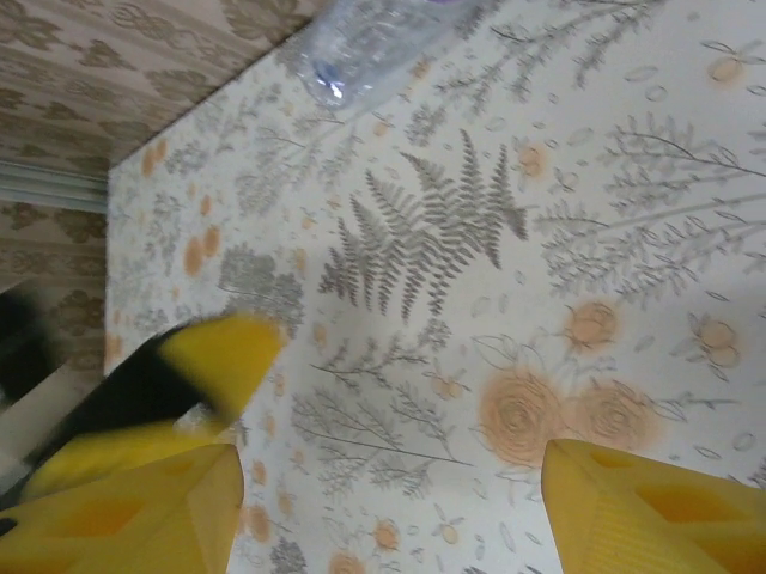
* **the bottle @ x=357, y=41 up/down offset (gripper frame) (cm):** up 8.9
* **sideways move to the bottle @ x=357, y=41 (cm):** left 1.8
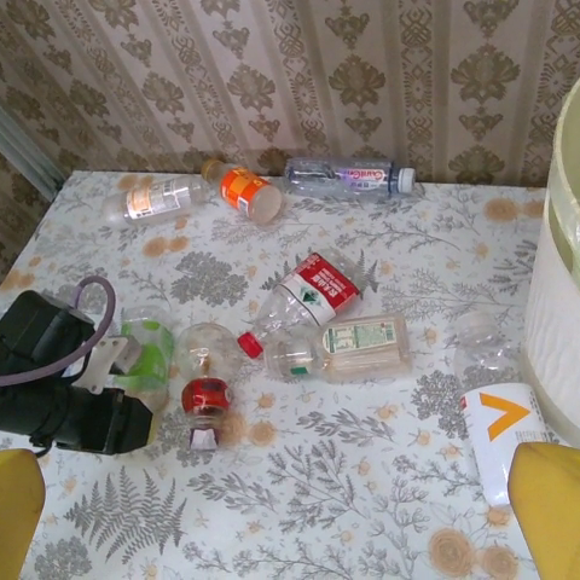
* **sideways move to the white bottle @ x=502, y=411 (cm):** right 20.8
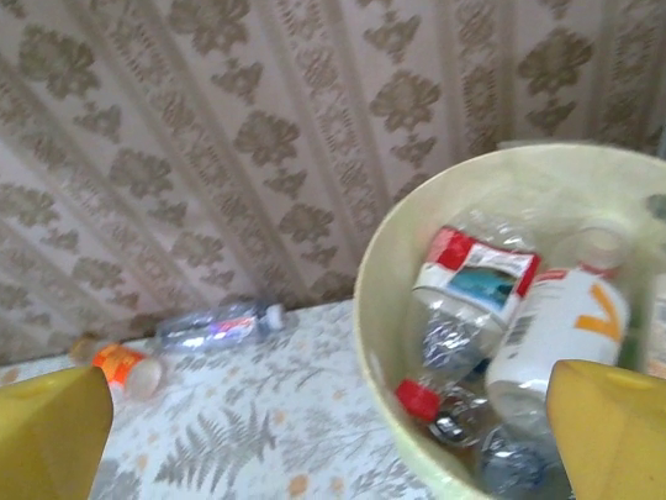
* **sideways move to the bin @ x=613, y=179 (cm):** right 21.9
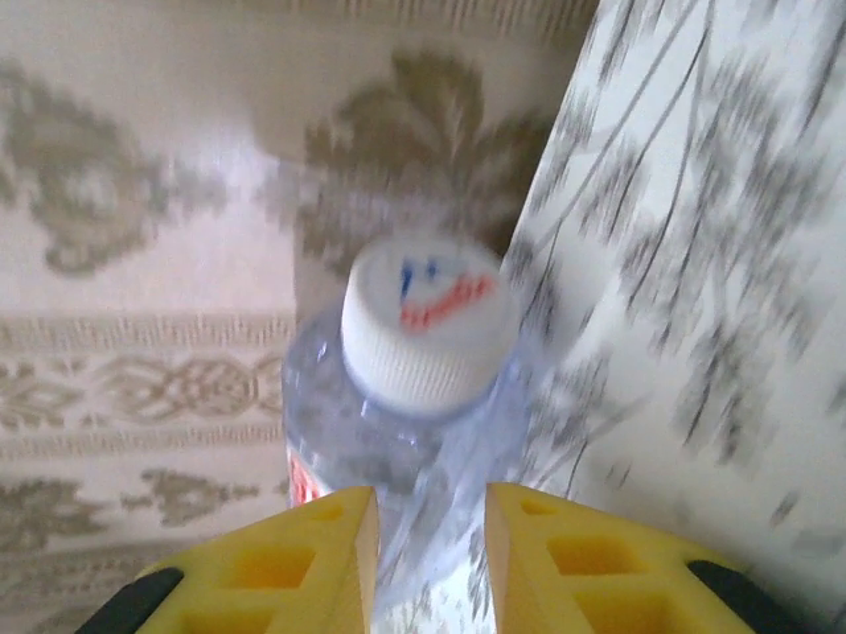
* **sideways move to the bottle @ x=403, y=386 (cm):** left 0.5
